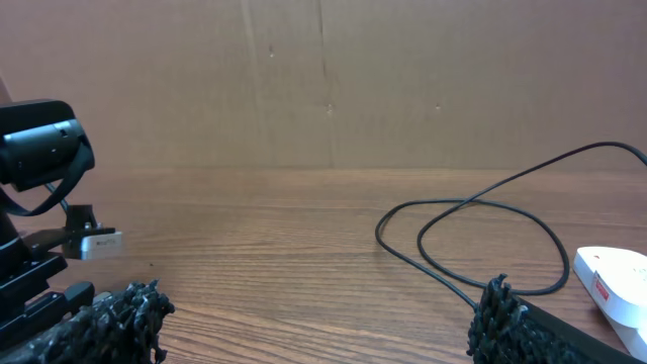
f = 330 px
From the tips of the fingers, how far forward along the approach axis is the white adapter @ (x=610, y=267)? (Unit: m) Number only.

0.165

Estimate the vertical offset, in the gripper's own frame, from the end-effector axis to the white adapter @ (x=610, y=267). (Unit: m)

0.122 down

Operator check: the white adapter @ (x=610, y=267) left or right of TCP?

right

